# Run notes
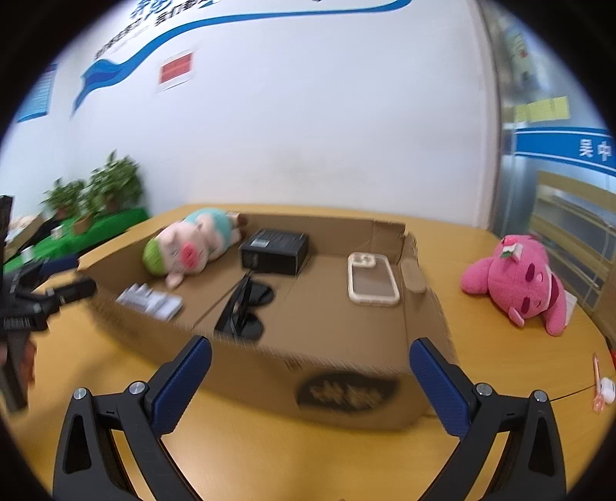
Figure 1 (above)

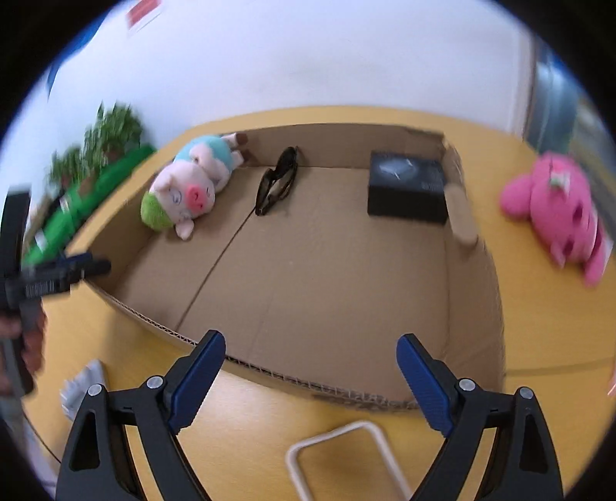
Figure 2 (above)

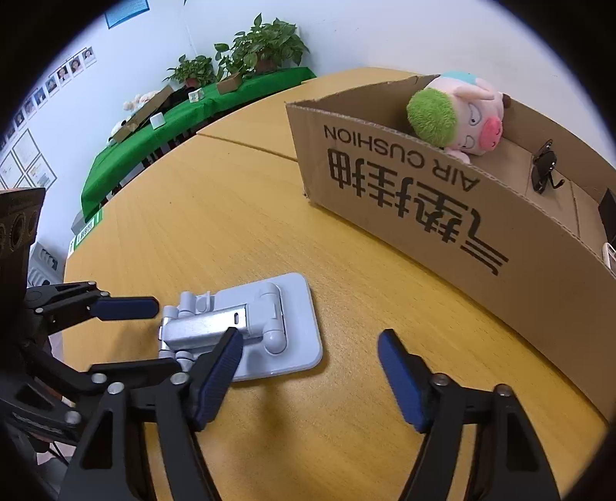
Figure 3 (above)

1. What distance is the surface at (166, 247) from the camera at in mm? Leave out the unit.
222
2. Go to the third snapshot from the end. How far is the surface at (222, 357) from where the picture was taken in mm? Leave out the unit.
148
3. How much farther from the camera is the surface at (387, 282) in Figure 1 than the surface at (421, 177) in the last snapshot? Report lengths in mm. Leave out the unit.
250
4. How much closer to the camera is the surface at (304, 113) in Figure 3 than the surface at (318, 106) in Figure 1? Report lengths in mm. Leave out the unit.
614
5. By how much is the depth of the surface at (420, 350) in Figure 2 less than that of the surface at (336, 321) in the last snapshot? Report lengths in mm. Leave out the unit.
58
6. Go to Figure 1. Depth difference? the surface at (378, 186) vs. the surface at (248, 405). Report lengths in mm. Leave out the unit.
656
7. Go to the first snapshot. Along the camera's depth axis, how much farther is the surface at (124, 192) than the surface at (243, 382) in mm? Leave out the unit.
762
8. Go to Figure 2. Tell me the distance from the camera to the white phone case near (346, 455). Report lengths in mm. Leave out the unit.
140
